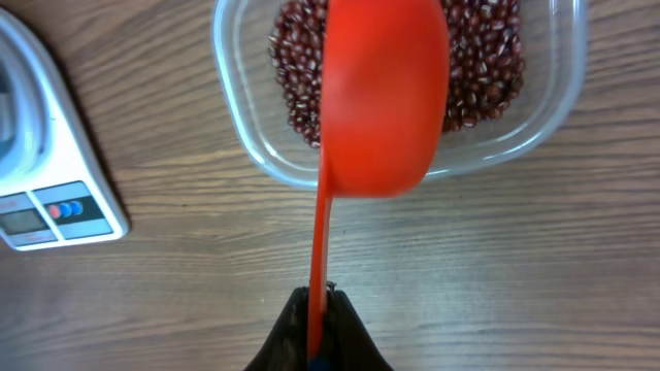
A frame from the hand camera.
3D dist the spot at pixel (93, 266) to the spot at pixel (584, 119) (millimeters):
445
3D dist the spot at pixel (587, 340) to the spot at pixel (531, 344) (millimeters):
36
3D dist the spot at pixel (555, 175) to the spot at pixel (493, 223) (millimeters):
49
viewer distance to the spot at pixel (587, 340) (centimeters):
24.1
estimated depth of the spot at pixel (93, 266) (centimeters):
34.8
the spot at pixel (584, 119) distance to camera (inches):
7.8
